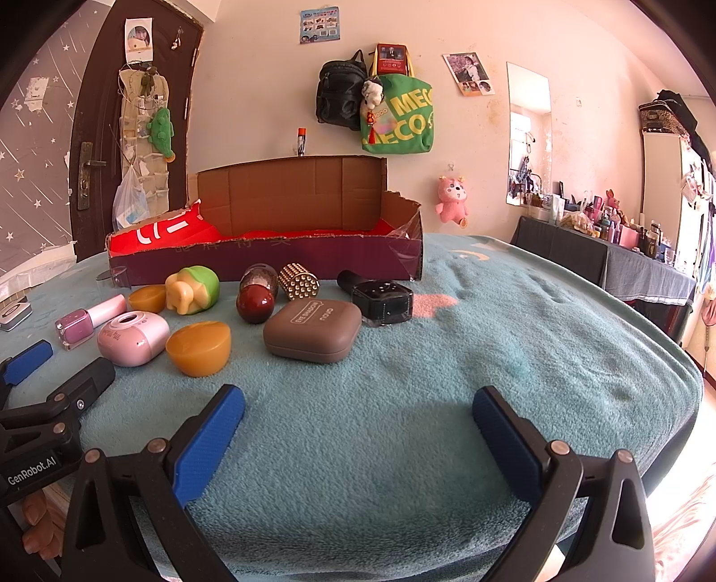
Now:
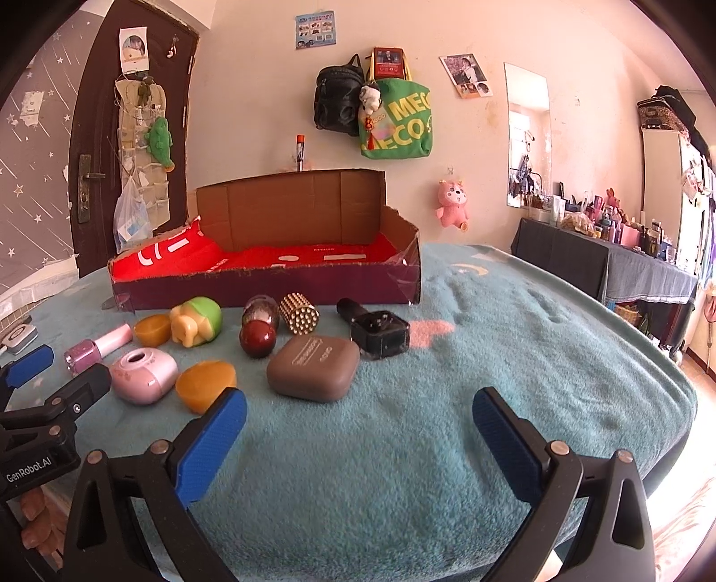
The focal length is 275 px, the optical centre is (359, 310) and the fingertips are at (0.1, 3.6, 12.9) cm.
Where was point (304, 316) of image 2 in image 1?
[303, 284]
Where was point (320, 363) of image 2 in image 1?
[320, 321]
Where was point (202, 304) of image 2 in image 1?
[200, 271]
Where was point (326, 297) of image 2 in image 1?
[327, 271]
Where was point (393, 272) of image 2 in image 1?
[394, 245]
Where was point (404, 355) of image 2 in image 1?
[407, 323]
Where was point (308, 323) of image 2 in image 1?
[308, 291]
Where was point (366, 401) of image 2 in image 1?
[369, 364]
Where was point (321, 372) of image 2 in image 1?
[322, 329]
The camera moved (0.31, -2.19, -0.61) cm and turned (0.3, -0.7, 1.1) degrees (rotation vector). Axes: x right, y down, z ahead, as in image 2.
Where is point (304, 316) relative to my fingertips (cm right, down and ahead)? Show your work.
In image 1: (303, 284)
Lens distortion: small
Corrected for the turn = (303, 284) rotated by (-0.3, 0.7, -1.1) degrees = (306, 287)
Parallax in y = 287 - 316 = -29 px
Pixels from centre = 287 - 310 = -23 px
Depth = (focal length * move down - pixels from centre * move ahead) / parallax = (275 * (-2.19) - (-23) * (-0.61)) / (-29) = (-602.25 - 14.03) / (-29) = -616.28 / (-29) = 21.3 cm
Right of the camera = (x - centre x) * depth / focal length = (304 - 359) * 21.3 / 275 = -4.3 cm
Down from the camera = (y - centre y) * depth / focal length = (316 - 310) * 21.3 / 275 = 0.5 cm
Offset = (right, down, depth) - fingertips = (-4.3, 0.5, 21.3) - (0.1, 3.6, 12.9) = (-4.4, -3.1, 8.4) cm
Between the fingers? no
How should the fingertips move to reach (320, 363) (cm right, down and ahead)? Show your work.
In image 1: (320, 321)
Lens distortion: small
Corrected for the turn = (320, 321) rotated by (-0.3, 0.7, -1.1) degrees = (324, 323)
Parallax in y = 323 - 363 = -40 px
Pixels from centre = 323 - 310 = 13 px
Depth = (focal length * move down - pixels from centre * move ahead) / parallax = (275 * (-2.19) - 13 * (-0.61)) / (-40) = (-602.25 - (-7.93)) / (-40) = -594.32 / (-40) = 14.9 cm
Right of the camera = (x - centre x) * depth / focal length = (320 - 359) * 14.9 / 275 = -2.1 cm
Down from the camera = (y - centre y) * depth / focal length = (363 - 310) * 14.9 / 275 = 2.9 cm
Offset = (right, down, depth) - fingertips = (-2.1, 2.9, 14.9) - (0.1, 3.6, 12.9) = (-2.2, -0.7, 2.0) cm
Between the fingers? no
